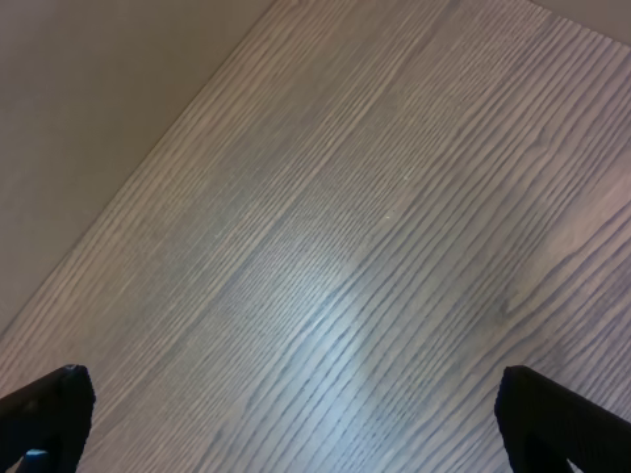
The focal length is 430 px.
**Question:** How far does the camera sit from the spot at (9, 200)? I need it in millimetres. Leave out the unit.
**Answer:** 359

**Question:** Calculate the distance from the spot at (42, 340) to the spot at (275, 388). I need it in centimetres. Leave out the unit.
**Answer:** 26.3

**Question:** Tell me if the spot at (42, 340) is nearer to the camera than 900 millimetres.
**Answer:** yes

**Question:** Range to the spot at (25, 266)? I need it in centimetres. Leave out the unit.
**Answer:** 41.9

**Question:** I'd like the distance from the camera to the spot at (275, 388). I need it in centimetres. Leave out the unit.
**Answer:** 38.6

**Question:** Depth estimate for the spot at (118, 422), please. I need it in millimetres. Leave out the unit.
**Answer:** 405

